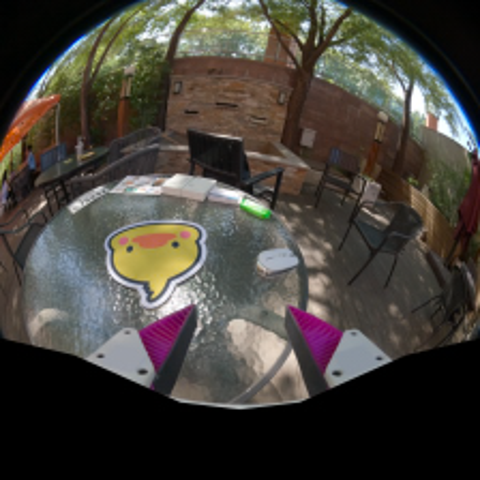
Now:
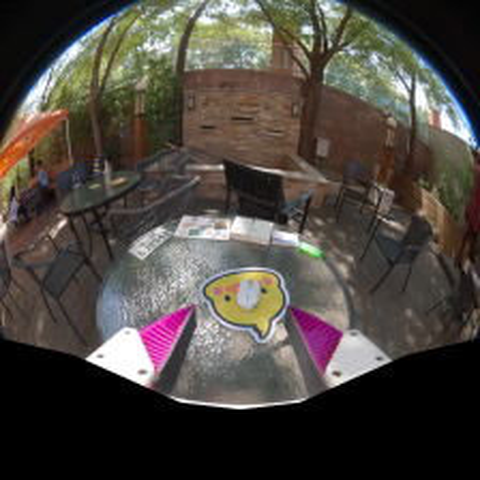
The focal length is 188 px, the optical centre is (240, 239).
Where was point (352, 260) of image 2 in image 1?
[330, 248]
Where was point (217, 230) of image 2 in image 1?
[152, 186]
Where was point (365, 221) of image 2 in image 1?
[347, 211]
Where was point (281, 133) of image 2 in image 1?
[266, 121]
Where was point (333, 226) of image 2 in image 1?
[311, 212]
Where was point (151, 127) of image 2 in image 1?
[135, 110]
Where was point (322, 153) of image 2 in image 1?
[307, 142]
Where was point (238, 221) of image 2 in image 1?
[176, 178]
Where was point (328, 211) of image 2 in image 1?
[307, 198]
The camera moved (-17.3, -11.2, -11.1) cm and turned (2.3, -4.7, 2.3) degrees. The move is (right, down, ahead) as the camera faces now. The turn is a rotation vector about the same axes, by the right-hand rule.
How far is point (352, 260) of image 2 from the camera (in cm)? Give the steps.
Same point in image 1: (330, 248)
Lens distortion: too large to triangulate
Depth ≈ 175.1 cm
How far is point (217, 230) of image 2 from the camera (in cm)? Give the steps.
Same point in image 1: (152, 186)
Lens distortion: too large to triangulate
Depth ≈ 73.1 cm
